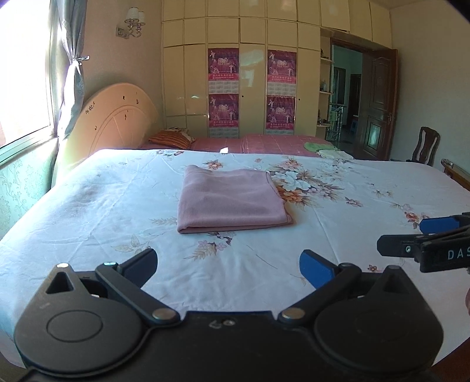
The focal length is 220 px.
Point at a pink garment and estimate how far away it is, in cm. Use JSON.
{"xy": [232, 200], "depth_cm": 50.2}
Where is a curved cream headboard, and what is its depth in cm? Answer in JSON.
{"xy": [117, 117], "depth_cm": 138.8}
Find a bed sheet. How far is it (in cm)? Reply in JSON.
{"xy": [117, 206], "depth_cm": 51.4}
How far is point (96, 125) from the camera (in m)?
1.122
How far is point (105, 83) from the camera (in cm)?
124.1
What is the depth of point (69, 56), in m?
0.732
